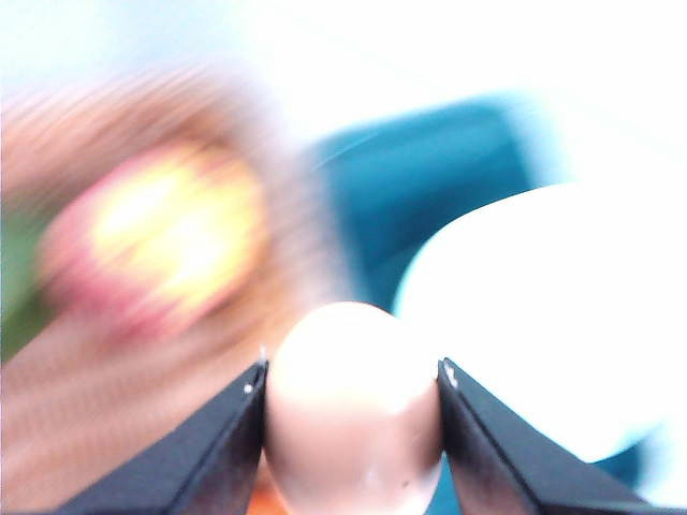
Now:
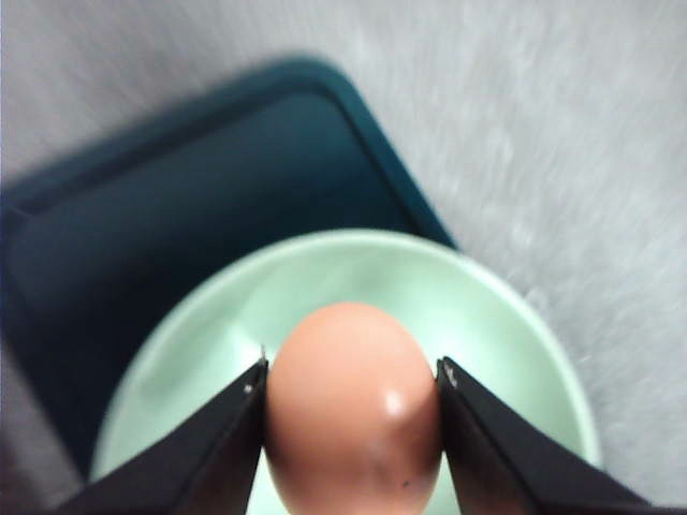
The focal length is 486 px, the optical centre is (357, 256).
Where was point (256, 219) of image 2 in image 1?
[443, 204]
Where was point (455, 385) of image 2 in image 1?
on the gripper
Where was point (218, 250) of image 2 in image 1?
[420, 217]
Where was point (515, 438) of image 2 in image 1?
on the gripper
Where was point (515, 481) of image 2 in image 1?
on the gripper
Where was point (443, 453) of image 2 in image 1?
on the gripper
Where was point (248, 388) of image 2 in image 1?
on the gripper
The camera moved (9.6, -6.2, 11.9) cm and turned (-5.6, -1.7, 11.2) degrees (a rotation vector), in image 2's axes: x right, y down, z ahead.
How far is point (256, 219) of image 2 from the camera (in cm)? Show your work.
Match in image 1: (443, 204)
Lens distortion: small
Without the rotation = (443, 204) rotated by (5.6, 1.7, -11.2) degrees = (443, 138)
Parallax in x = 443 - 256 = 187 px
Pixels from centre = 443 - 357 = 86 px
Depth = (focal length × move right - pixels from centre × move ahead) / parallax = (486 × 9.6 - 86 × 11.9) / 187 = (4665.6 - 1023.4) / 187 = 3642.2 / 187 = 19.5 cm
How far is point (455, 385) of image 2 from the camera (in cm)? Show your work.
Match in image 1: it moves with the camera, so can't triangulate
Estimated depth ≈ 10.9 cm
